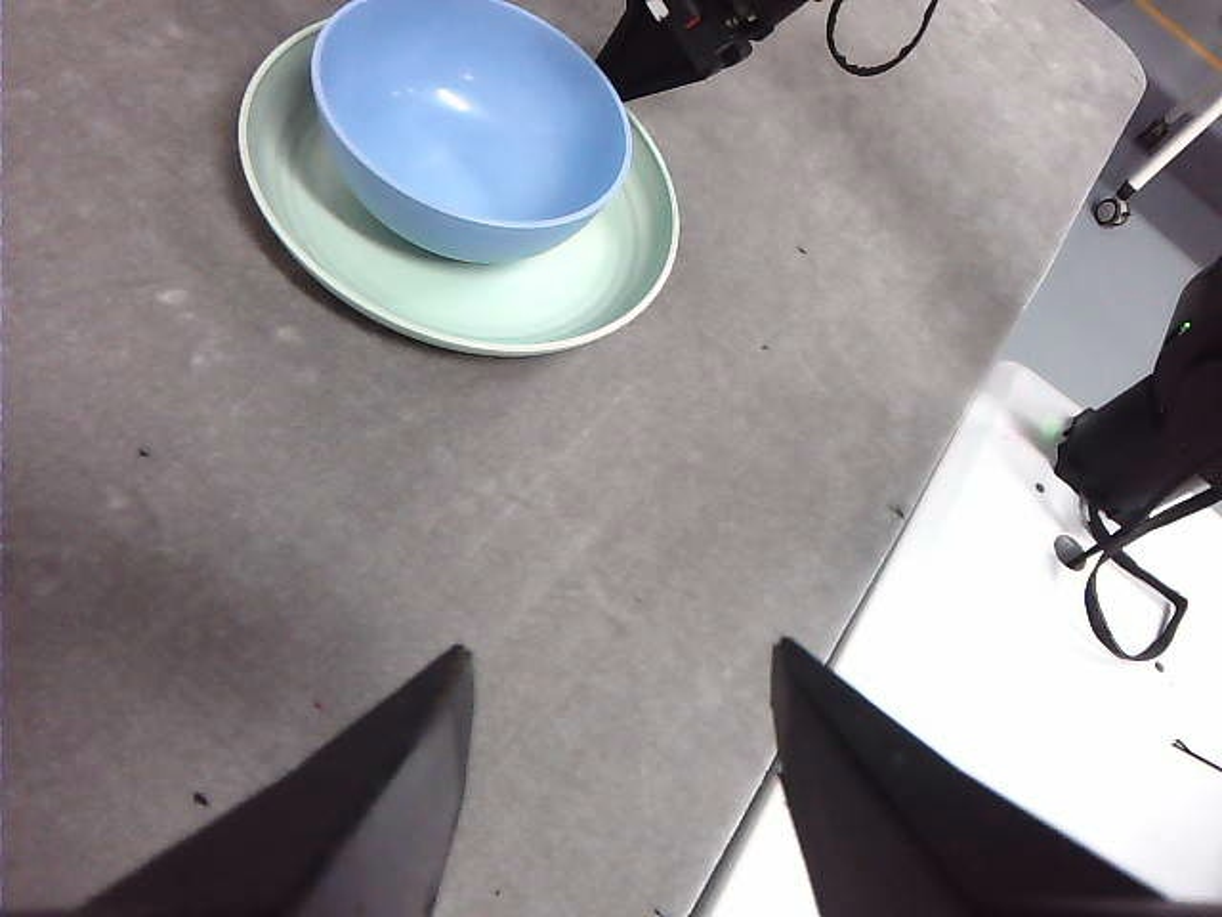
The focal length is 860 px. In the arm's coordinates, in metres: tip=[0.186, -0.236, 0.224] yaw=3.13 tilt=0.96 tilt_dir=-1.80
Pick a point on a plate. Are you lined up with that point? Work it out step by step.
Plate: pixel (573, 289)
Going straight down, the gripper lands at: (442, 870)
Gap right in the picture ≈ 0.031 m
Gap up in the picture ≈ 0.252 m
Picture right, in the arm's axes = (cos(yaw), sin(yaw)) = (cos(3.13), sin(3.13)) = (-1.000, 0.012)
Picture up, in the arm's axes = (-sin(yaw), cos(yaw)) = (-0.012, -1.000)
Move = gap right * picture right + gap up * picture up = 0.031 * (-1.000, 0.012) + 0.252 * (-0.012, -1.000) = (-0.034, -0.252) m
New position = tip + move = (0.186, -0.236) + (-0.034, -0.252) = (0.152, -0.488) m
Length of the move = sqrt((-0.034)^2 + (-0.252)^2) = 0.254 m
Lined up (within 0.02 m)? 0.254 >= 0.02, so no
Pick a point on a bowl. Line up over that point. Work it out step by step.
Bowl: pixel (472, 125)
Going straight down, the gripper lands at: (442, 870)
Gap right in the picture ≈ -0.027 m, after correcting for the viewing angle (in raw pixels, the point is right of the landing spot)
Gap up in the picture ≈ 0.331 m
Picture right, in the arm's axes = (cos(yaw), sin(yaw)) = (cos(3.13), sin(3.13)) = (-1.000, 0.012)
Picture up, in the arm's axes = (-sin(yaw), cos(yaw)) = (-0.012, -1.000)
Move = gap right * picture right + gap up * picture up = -0.027 * (-1.000, 0.012) + 0.331 * (-0.012, -1.000) = (0.023, -0.331) m
New position = tip + move = (0.186, -0.236) + (0.023, -0.331) = (0.209, -0.567) m
Length of the move = sqrt(0.023^2 + (-0.331)^2) = 0.332 m
Lined up already (within 0.02 m)? 0.332 >= 0.02, so no
